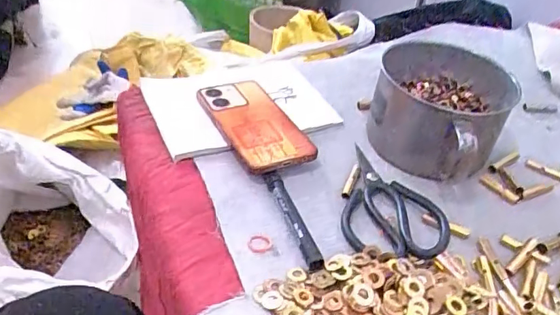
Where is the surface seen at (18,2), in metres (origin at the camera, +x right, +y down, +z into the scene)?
(-0.584, -0.346, 1.105)

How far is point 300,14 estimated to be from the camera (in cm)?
92.3

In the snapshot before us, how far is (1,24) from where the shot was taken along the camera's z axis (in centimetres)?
108.3

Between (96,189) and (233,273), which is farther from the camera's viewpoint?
(96,189)

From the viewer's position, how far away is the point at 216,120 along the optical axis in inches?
20.52

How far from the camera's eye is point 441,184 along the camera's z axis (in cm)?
49.8

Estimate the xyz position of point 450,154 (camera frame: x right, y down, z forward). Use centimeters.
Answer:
(16.6, -0.3, 48.0)

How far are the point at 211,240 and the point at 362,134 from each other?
0.214m

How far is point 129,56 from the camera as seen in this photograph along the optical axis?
110.0 centimetres

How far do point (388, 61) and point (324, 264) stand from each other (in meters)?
0.245

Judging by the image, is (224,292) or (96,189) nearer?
(224,292)

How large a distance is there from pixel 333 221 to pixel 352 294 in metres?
0.082

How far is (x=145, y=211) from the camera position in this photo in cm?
45.8

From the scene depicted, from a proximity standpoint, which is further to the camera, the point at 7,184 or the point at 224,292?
the point at 7,184

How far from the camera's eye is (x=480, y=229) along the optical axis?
1.509 ft

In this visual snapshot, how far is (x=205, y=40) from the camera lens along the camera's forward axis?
4.272ft

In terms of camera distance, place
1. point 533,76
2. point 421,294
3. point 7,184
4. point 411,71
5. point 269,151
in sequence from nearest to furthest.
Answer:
point 421,294, point 269,151, point 411,71, point 533,76, point 7,184

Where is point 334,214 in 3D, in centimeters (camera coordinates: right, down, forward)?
(5.0, 5.3, 45.6)

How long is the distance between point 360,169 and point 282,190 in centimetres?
8.8

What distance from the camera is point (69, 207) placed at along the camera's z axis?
3.057 ft

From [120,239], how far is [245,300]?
44.0 centimetres

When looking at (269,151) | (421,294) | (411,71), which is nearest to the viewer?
(421,294)

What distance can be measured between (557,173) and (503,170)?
0.058m
